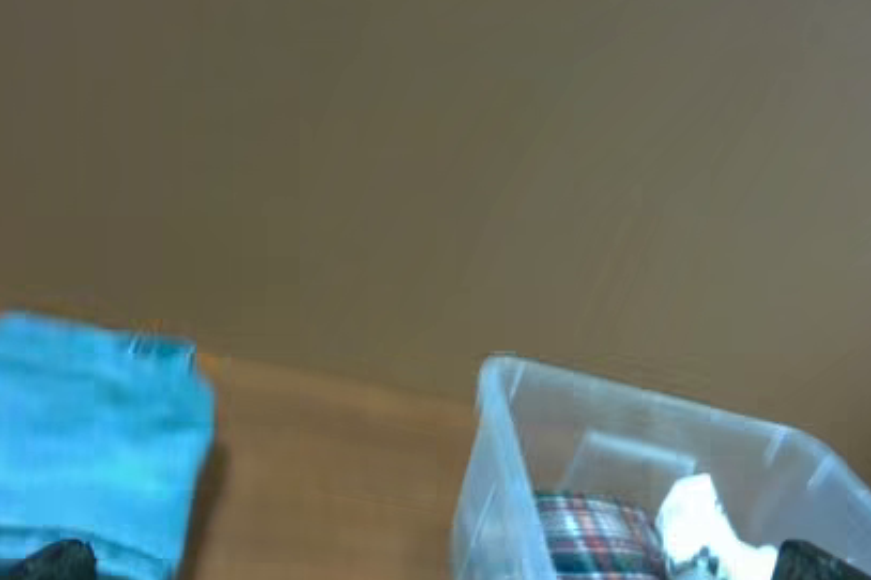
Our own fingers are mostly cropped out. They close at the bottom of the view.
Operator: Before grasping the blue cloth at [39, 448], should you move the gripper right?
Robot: no
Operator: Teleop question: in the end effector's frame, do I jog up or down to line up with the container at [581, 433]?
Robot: down
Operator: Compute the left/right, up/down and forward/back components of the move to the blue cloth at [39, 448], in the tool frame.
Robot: left: 239 mm; down: 174 mm; forward: 268 mm
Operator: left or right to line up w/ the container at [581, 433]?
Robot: right
